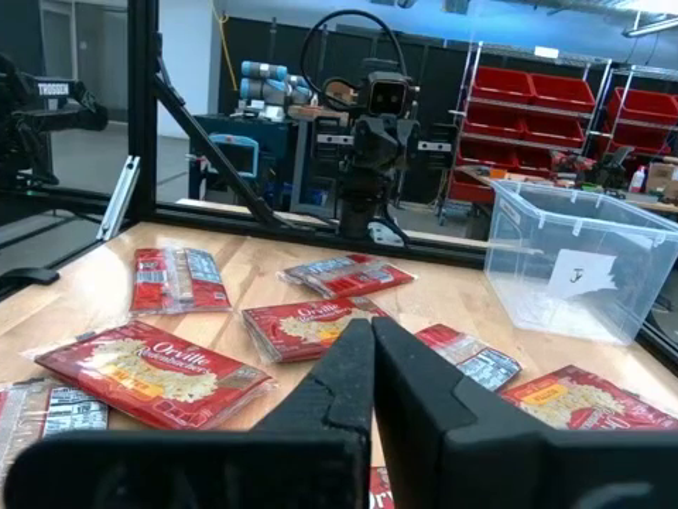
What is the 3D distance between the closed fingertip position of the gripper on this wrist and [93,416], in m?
0.279

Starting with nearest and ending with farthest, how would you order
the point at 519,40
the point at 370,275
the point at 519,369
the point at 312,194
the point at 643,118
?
the point at 519,369 < the point at 370,275 < the point at 312,194 < the point at 643,118 < the point at 519,40

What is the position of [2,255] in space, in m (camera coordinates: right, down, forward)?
(-1.898, 0.004, 2.483)

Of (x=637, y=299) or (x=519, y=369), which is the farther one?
(x=637, y=299)

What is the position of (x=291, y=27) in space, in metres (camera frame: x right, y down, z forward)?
(-0.470, -2.233, 4.486)

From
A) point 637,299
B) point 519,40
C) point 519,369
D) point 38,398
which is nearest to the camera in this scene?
point 38,398

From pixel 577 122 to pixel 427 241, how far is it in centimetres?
419.3

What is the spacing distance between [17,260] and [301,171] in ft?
5.609

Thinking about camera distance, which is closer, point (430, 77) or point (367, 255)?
point (367, 255)

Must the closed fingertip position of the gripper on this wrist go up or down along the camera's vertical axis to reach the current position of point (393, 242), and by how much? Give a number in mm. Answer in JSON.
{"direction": "up", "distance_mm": 39}

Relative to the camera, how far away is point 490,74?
4.306 metres

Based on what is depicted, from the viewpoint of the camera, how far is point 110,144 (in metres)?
5.116

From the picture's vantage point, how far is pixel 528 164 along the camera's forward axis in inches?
170.27

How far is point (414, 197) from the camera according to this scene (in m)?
4.894

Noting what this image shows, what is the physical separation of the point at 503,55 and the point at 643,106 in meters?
1.369

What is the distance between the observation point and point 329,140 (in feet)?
1.962

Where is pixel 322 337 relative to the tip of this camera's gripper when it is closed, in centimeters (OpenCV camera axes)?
(-2.3, 6.3, 34.5)

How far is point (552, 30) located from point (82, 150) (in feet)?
16.638

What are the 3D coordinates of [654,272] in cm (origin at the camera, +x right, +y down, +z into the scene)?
(35.0, 2.0, 51.7)

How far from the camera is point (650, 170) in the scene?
331.3cm

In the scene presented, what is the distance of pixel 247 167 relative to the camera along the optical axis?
270.9 centimetres

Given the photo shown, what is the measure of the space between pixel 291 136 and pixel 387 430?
2.897 metres

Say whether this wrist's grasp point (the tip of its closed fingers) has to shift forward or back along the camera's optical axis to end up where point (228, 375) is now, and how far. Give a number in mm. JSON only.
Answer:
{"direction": "forward", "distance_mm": 257}

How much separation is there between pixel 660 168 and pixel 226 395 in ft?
12.582

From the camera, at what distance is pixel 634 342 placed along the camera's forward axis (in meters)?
0.572

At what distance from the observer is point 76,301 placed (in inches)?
18.49

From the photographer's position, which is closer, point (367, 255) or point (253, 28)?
point (367, 255)
